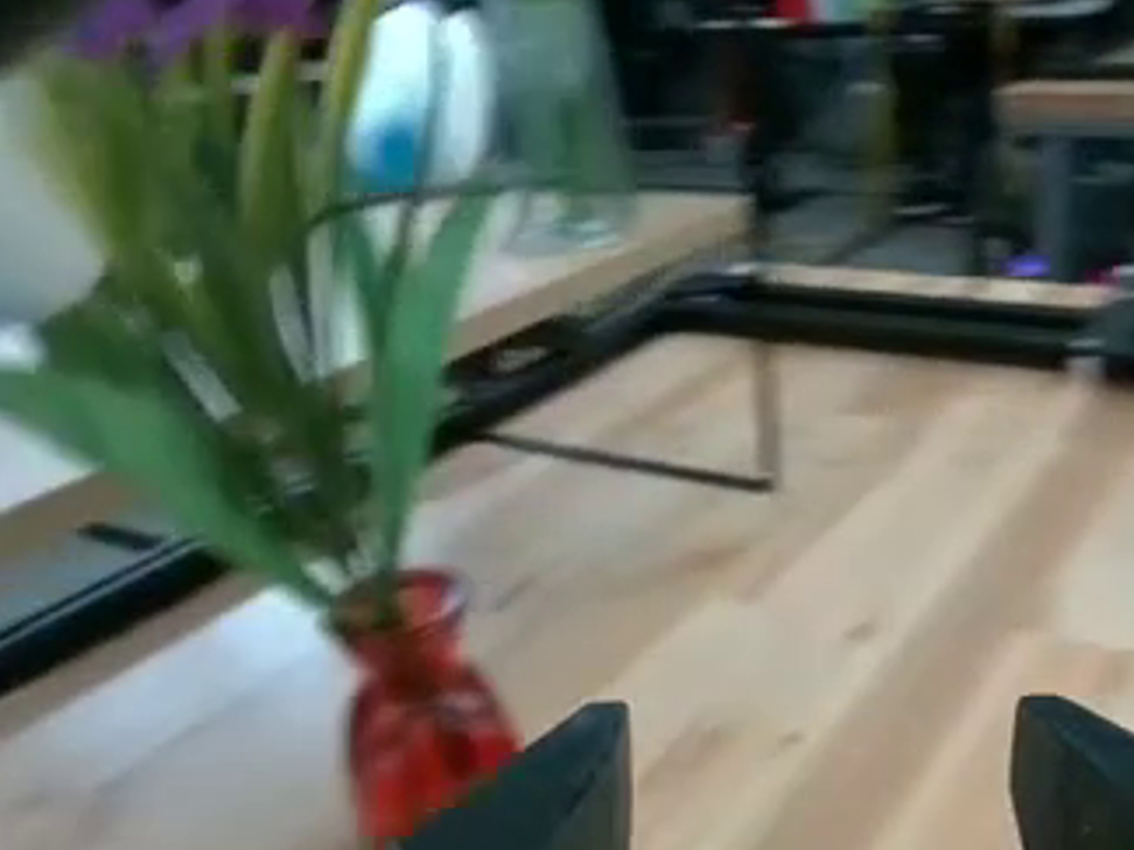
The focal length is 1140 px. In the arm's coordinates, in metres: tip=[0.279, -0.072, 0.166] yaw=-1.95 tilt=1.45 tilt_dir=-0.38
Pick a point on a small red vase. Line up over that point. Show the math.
Small red vase: at (428, 729)
Where the gripper would land: below the image
Offset right in the image ≈ -0.088 m
Offset up in the image ≈ 0.147 m
Image right, in the arm's axes = (cos(yaw), sin(yaw)) = (cos(-1.95), sin(-1.95)) = (-0.370, -0.929)
Image up, in the arm's axes = (-sin(yaw), cos(yaw)) = (0.929, -0.370)
Move = offset right × image right + offset up × image up = -0.088 × (-0.370, -0.929) + 0.147 × (0.929, -0.370) = (0.169, 0.027) m
New position = tip + move = (0.279, -0.072) + (0.169, 0.027) = (0.448, -0.045) m
Length of the move = √(0.169² + 0.027²) = 0.171 m
Lined up before the move (within 0.02 m)? 0.171 ≥ 0.02, so no
